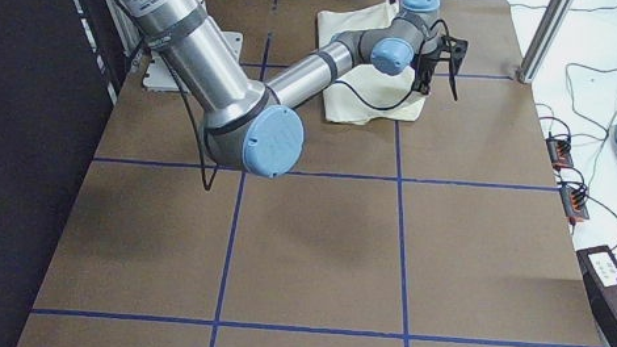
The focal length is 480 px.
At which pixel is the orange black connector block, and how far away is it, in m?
(559, 150), 1.375 m
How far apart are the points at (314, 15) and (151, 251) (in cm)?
95.0
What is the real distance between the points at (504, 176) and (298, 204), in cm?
53.2
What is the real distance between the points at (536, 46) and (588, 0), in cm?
75.6
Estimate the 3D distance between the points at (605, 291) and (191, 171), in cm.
102.2
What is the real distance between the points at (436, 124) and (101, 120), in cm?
94.3
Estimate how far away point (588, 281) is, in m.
1.10
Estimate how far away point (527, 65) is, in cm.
139.3
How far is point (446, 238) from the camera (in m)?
1.14
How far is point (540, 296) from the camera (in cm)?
105.3
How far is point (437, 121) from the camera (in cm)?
134.8
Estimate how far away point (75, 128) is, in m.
1.27
